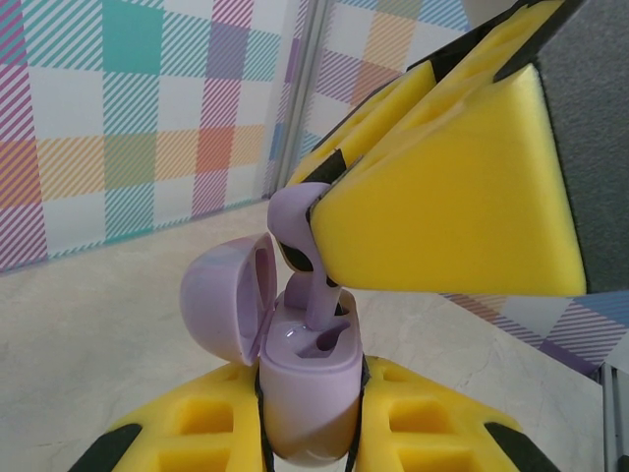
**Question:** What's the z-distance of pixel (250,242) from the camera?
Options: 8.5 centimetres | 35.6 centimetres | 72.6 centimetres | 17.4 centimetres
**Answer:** 8.5 centimetres

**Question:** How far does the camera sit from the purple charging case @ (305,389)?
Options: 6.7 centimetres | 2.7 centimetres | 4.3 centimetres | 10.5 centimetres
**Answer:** 6.7 centimetres

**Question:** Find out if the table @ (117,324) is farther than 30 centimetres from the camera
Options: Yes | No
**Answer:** Yes

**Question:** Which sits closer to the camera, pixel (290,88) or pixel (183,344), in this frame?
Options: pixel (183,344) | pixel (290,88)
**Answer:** pixel (183,344)

